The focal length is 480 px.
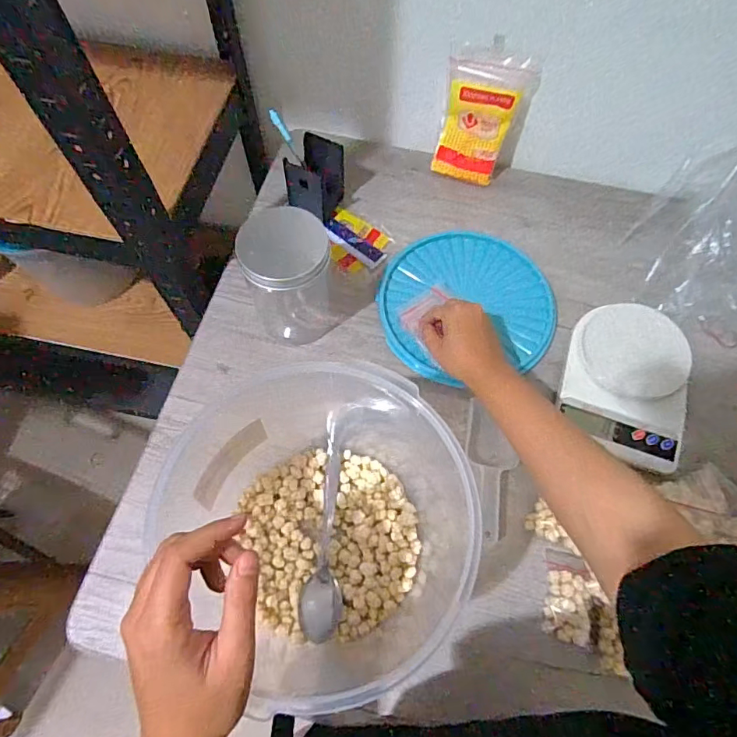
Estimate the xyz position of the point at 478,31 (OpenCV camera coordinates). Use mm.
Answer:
(127, -388, 557)

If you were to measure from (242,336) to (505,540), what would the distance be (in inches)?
14.37

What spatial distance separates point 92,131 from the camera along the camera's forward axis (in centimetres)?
39.8

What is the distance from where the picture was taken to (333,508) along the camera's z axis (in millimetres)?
475

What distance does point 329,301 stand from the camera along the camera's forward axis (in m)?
0.593

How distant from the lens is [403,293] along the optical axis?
59.1 centimetres

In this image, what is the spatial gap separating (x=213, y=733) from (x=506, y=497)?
335mm

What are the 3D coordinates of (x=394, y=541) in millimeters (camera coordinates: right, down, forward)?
(24, 162, 451)

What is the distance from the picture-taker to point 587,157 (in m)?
0.658

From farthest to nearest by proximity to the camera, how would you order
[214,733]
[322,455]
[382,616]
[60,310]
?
[60,310], [322,455], [382,616], [214,733]

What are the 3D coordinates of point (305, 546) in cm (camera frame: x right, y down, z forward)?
(-6.1, 17.2, 46.7)

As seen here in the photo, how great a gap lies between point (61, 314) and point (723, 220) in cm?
107.9

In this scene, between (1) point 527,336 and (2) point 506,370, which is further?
(1) point 527,336

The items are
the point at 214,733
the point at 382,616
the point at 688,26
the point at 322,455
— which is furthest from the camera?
the point at 688,26

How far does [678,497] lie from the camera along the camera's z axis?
47.0 cm

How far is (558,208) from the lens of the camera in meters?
0.658

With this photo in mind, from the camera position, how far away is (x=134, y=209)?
18.12 inches

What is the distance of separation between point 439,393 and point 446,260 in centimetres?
18.0

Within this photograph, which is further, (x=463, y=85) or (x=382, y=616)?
(x=463, y=85)

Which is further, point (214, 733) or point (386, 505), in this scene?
point (386, 505)

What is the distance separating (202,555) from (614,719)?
0.248 m

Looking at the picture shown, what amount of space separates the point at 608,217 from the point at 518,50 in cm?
23.6

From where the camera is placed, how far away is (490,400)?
0.437 metres
